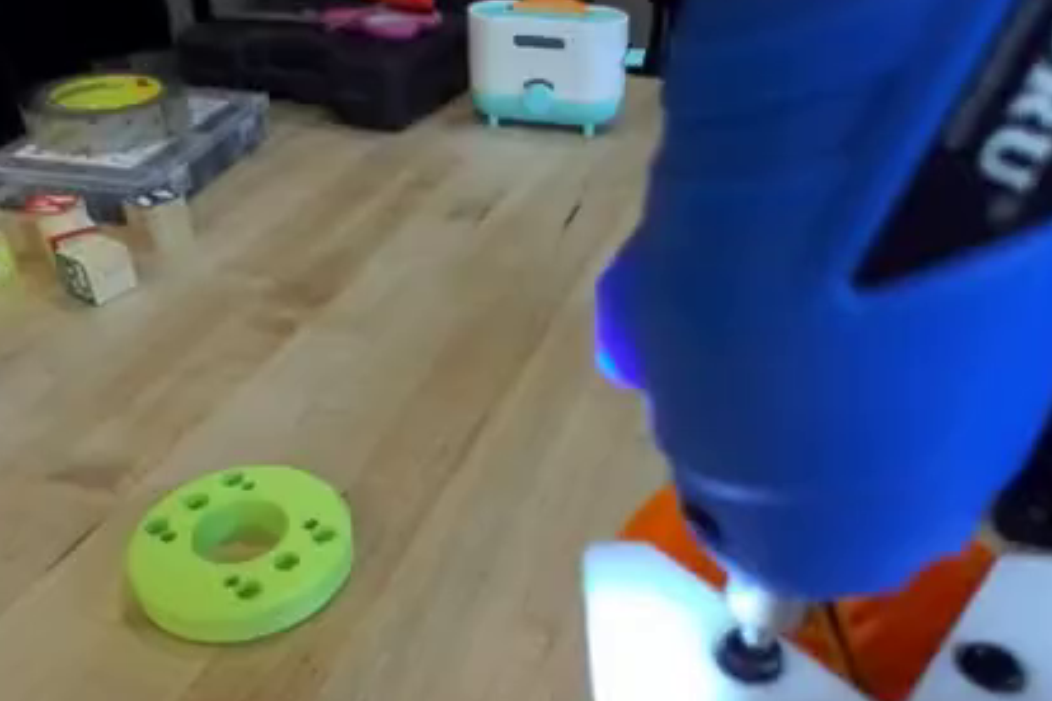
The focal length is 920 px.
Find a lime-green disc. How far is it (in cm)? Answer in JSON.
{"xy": [240, 549], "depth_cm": 39.2}
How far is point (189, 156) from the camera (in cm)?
67.3
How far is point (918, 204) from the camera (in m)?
0.068
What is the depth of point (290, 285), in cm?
58.2
